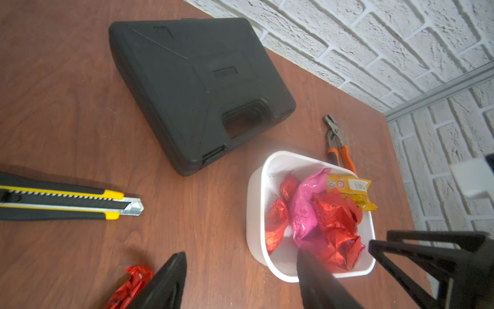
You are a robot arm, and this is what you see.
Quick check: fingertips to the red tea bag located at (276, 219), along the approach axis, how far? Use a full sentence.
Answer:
Counting only the direction the gripper points, the red tea bag located at (276, 219) is ahead of the jaw tips by 14 centimetres.
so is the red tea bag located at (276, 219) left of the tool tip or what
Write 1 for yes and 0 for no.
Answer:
0
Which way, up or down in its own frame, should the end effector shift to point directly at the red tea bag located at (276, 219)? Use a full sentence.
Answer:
For pointing at the red tea bag located at (276, 219), the required vertical shift in the gripper frame is down.
